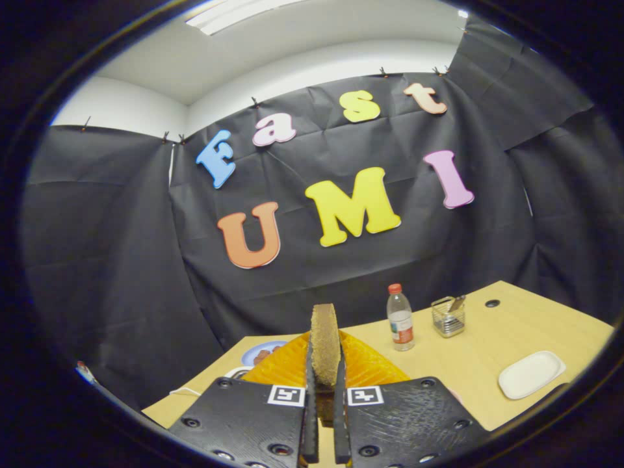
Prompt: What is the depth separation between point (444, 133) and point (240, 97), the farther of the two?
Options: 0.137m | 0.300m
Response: 0.300m

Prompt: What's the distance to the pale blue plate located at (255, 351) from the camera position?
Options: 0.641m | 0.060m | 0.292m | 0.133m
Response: 0.641m

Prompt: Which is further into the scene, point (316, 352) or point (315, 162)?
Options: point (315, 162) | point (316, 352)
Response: point (315, 162)

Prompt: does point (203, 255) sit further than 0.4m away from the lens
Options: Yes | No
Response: Yes

